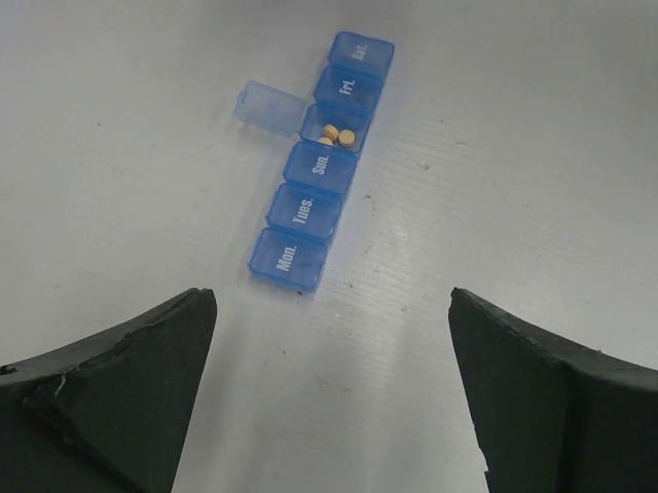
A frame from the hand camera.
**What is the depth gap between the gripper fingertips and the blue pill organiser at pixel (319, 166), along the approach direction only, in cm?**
Around 10.5cm to go.

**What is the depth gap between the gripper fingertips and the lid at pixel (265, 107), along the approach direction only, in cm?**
Around 14.0cm to go.

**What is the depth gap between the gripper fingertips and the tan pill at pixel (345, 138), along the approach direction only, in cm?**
Around 12.4cm to go.

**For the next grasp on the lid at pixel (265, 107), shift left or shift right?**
Hmm, left.

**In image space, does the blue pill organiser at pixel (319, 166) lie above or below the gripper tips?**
The blue pill organiser at pixel (319, 166) appears above the gripper tips in the picture.

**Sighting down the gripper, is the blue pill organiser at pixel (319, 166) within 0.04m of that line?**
yep

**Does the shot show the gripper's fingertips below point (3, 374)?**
Nope.

